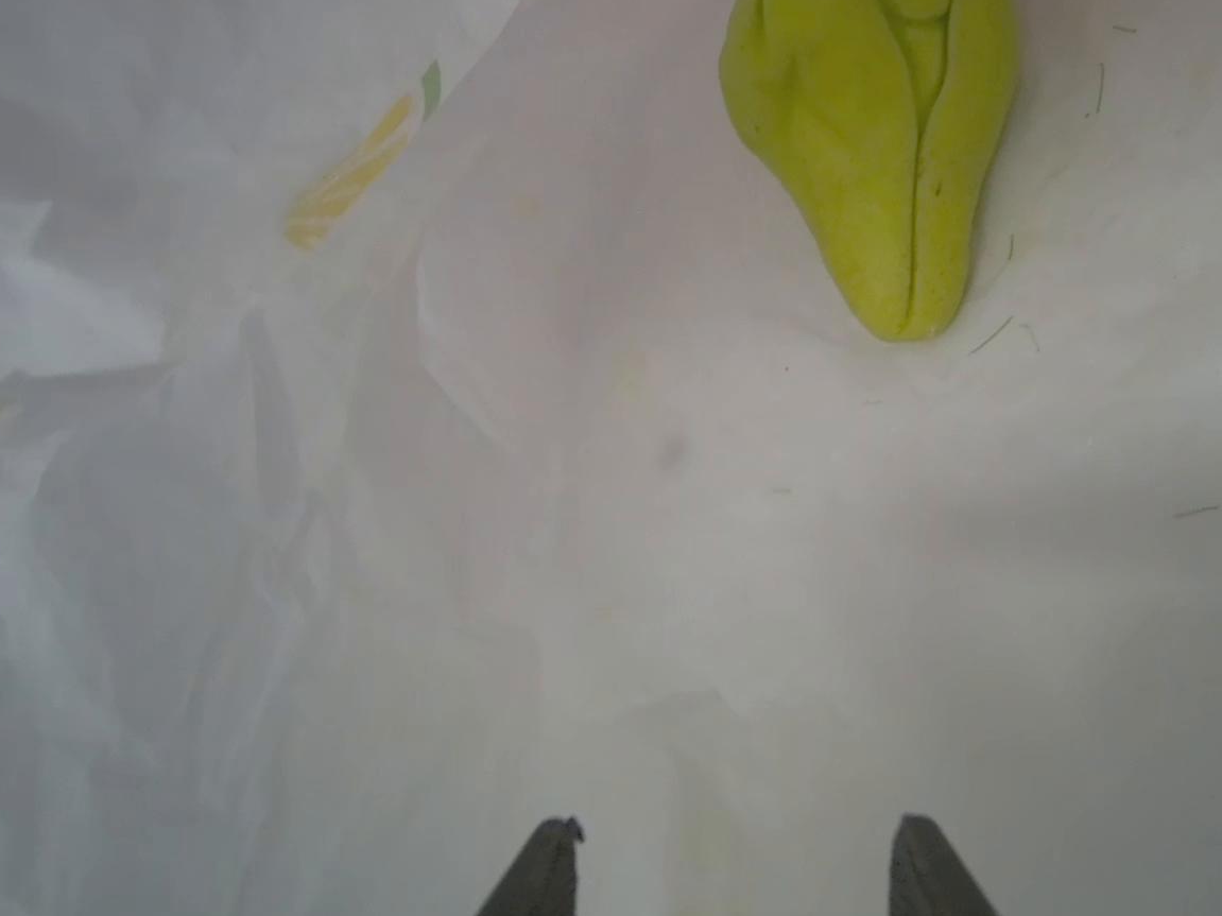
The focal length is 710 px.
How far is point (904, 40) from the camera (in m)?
0.141
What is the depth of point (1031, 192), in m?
0.151
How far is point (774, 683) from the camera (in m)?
0.171
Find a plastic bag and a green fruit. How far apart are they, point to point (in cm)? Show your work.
Plastic bag: pixel (1193, 599), depth ≈ 11.6 cm
Green fruit: pixel (868, 68), depth ≈ 14.2 cm
Gap in the image plane ≈ 10.3 cm
Depth gap = 14.2 − 11.6 = 2.6 cm
Total distance = √(gap in the image plane² + depth gap²) = √(10.3² + 2.6²) = 10.6 cm
